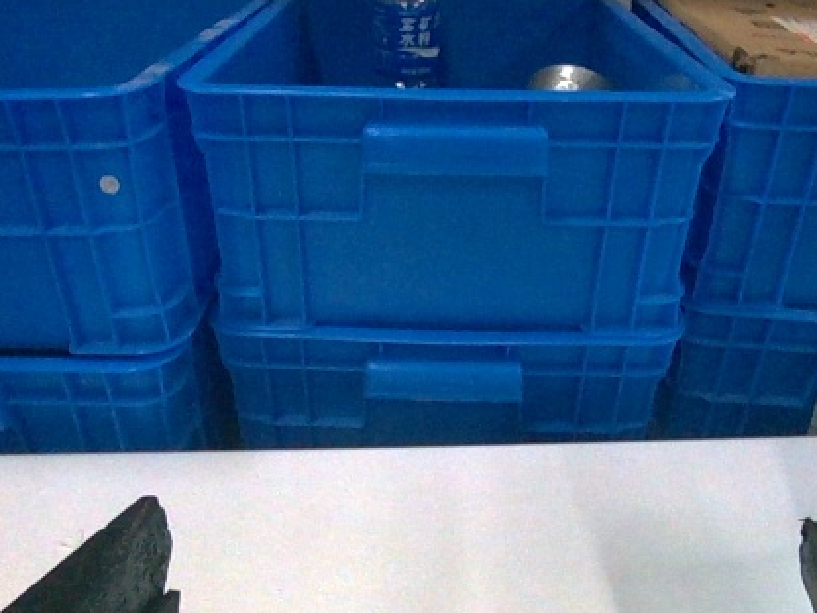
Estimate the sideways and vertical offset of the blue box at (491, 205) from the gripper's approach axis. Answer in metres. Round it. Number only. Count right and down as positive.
0.03, 0.11
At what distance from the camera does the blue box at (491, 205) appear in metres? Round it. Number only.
0.47
